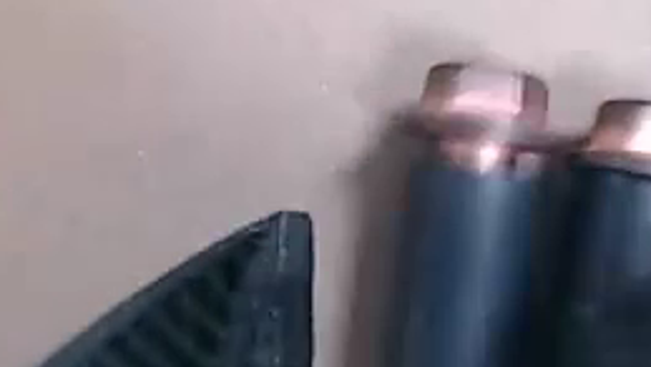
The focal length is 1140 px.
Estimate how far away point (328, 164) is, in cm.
16.8
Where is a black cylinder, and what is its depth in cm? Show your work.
Location: (466, 235)
Edge pixels: (402, 302), (525, 312)
Size in the image = sqrt((525 - 402)^2 + (312 - 302)^2) = 123 px
True size: about 1.6 cm
Depth = focal length * true size / size in the image = 1140 * 1.6 / 123 = 14.8 cm
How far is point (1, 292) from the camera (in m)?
0.17
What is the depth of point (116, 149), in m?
0.17
